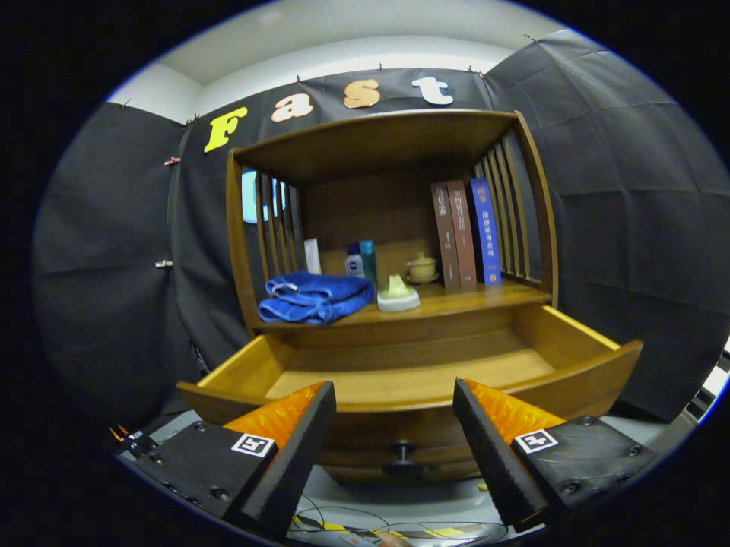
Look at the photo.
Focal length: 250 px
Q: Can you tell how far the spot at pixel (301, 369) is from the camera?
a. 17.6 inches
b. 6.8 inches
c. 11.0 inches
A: a
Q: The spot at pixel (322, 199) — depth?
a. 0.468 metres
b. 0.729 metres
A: b
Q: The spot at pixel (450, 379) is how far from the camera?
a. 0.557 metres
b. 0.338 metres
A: b
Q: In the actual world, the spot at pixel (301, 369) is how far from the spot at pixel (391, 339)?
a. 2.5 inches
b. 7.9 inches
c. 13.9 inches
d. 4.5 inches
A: b
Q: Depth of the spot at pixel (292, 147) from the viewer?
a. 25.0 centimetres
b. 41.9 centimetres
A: b
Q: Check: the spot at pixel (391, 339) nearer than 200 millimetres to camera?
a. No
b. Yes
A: a
